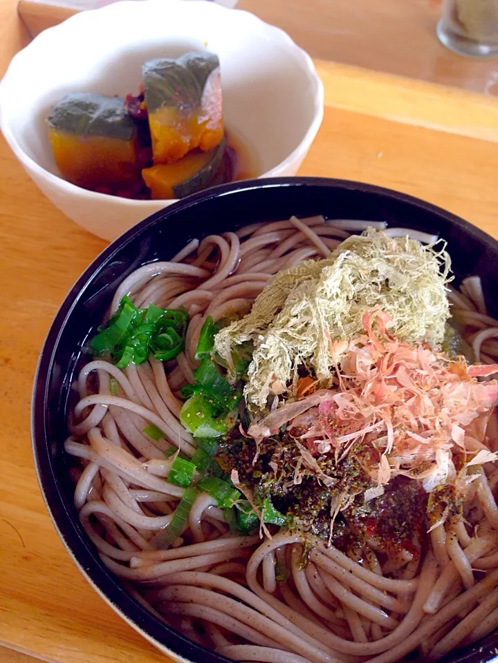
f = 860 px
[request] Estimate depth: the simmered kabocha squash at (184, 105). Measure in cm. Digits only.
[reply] 34.3
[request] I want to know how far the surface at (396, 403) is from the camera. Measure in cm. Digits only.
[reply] 28.4
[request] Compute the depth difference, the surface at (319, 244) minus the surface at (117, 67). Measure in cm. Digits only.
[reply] -5.6
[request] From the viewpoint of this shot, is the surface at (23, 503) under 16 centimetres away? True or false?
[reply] false
